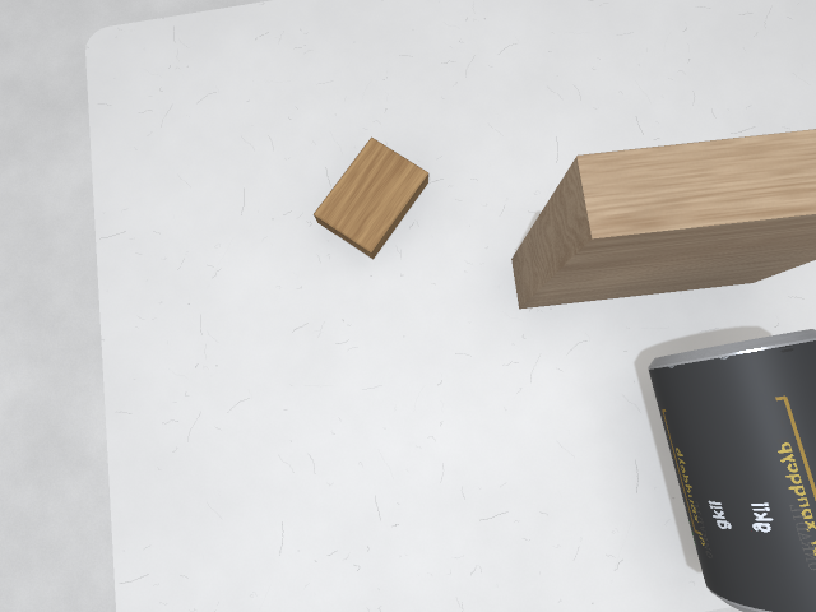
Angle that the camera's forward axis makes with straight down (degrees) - 11 degrees
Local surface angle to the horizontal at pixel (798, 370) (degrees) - 4 degrees
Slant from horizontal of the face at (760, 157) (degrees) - 0 degrees
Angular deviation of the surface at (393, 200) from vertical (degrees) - 90 degrees
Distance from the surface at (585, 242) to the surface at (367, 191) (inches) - 5.8 inches
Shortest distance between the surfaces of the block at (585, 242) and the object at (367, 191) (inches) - 2.6 inches
